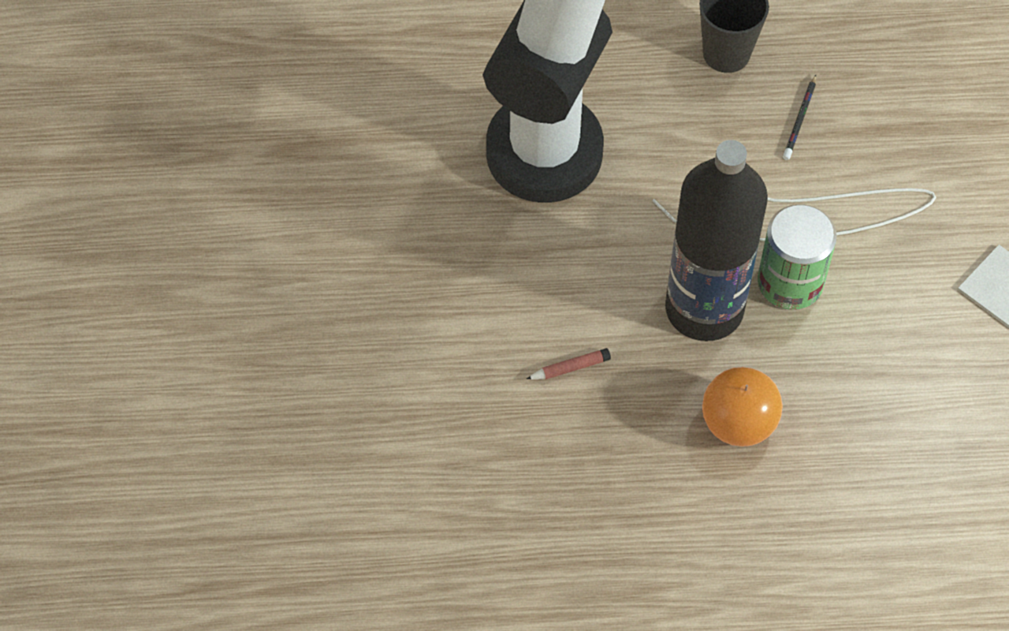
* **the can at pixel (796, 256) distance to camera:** 2.30 meters
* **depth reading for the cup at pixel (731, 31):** 2.46 meters
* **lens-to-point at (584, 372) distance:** 2.36 meters
